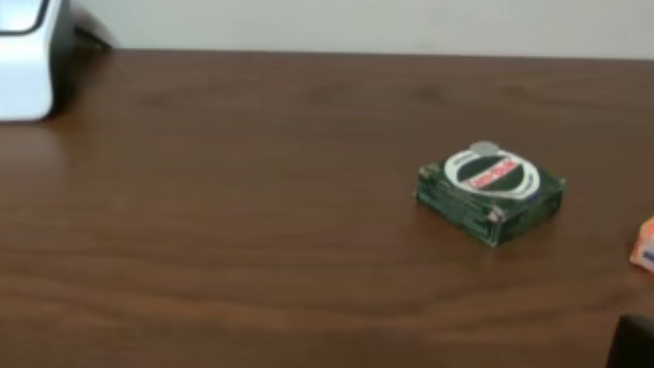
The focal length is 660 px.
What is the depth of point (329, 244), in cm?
38.0
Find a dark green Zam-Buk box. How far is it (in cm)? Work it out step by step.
Pixel: (487, 190)
Edge pixels: (429, 163), (544, 220)
Apparent span = sqrt((544 - 429)^2 + (220 - 163)^2) = 128 px
Real span ≈ 7.5 cm
Depth = focal length * real span / apparent span = 660 * 7.5 / 128 = 38.7 cm
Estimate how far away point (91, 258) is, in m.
0.371
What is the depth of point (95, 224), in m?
0.399
